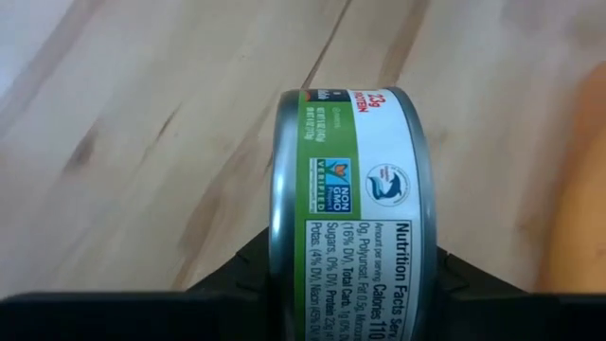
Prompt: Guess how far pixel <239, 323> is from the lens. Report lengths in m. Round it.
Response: I'd estimate 0.05 m.

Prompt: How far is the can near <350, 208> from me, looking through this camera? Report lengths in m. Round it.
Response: The camera is 0.06 m from the can near <350, 208>.

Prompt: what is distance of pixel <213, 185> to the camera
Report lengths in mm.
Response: The depth is 148 mm.

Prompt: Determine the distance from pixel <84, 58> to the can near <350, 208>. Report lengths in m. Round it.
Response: Approximately 0.17 m.

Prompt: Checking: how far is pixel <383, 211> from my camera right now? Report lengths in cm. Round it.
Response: Pixel <383, 211> sits about 6 cm away.

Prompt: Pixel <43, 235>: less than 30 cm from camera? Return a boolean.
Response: True

